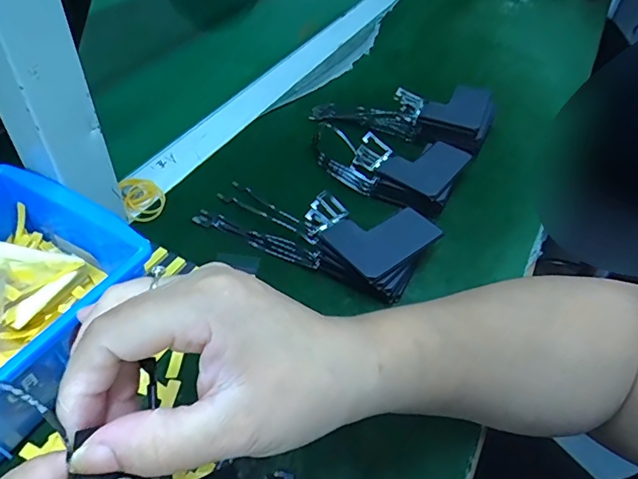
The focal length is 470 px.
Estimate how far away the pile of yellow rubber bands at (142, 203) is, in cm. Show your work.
Edge pixels: (121, 199), (166, 199)
Actual size ≈ 3.7 cm
Size in the image = 166 - 121 = 45 px
Distance from the camera = focal length * actual size / size in the image = 470 * 3.7 / 45 = 38.6 cm
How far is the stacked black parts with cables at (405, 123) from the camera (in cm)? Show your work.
Edge pixels: (314, 107), (484, 140)
Actual size ≈ 17.8 cm
Size in the image = sqrt((484 - 314)^2 + (140 - 107)^2) = 173 px
Distance from the camera = focal length * actual size / size in the image = 470 * 17.8 / 173 = 48.4 cm
